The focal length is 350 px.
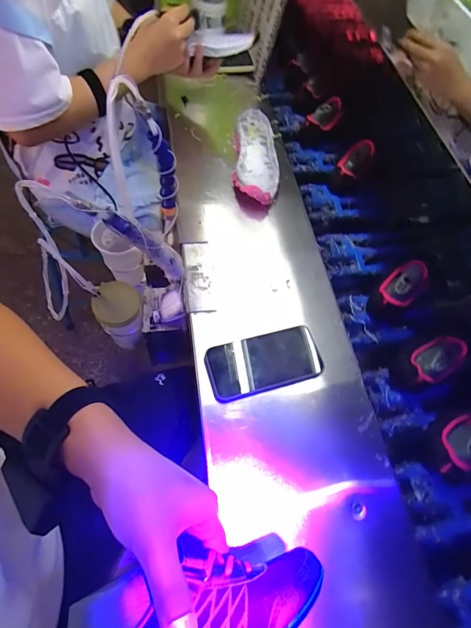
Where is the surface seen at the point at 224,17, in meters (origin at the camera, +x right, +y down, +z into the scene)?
(-0.028, -0.787, 0.920)

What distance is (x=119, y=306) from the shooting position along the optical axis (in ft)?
1.774

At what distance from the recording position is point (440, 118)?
88.5cm

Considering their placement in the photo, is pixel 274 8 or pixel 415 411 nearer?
pixel 415 411

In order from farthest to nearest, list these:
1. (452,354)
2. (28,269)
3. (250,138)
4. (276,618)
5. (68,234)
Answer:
(28,269)
(68,234)
(250,138)
(452,354)
(276,618)

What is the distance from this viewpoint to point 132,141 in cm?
83.2

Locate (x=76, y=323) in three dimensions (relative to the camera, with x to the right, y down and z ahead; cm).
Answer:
(-61.6, 3.5, 133.7)

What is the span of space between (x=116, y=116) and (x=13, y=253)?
1.022 m

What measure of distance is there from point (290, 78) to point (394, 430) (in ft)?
3.147

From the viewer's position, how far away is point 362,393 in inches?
20.08

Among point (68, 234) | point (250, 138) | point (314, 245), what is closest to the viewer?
point (314, 245)

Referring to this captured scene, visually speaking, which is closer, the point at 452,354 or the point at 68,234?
the point at 452,354

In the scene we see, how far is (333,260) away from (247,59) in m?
0.591

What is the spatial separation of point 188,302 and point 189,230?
15.0 centimetres

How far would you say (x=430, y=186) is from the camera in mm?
935

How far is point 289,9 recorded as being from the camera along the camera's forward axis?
74.1cm

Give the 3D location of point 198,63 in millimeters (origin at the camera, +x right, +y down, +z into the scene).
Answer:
(-72, -495, 684)

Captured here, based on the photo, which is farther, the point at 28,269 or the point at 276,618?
the point at 28,269

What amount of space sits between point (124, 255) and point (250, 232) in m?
0.233

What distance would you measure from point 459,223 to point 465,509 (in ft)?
1.798

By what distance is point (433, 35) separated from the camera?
29.71 inches

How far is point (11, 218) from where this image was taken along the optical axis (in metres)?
1.397

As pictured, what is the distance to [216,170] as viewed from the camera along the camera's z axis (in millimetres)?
676
